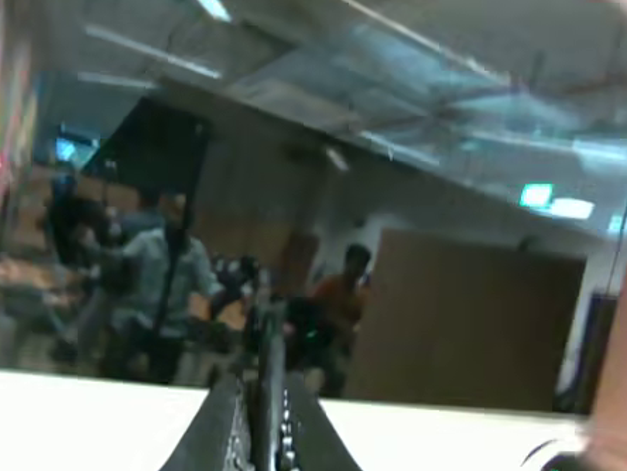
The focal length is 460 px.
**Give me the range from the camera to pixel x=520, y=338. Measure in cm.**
About 108.9 centimetres

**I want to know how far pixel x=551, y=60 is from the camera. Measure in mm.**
About 1187 millimetres

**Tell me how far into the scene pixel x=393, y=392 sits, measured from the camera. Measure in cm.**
About 92.1 centimetres

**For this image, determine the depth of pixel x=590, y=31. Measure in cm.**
About 115.9 centimetres

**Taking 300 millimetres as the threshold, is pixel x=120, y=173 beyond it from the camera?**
Yes

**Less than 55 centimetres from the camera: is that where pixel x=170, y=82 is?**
No

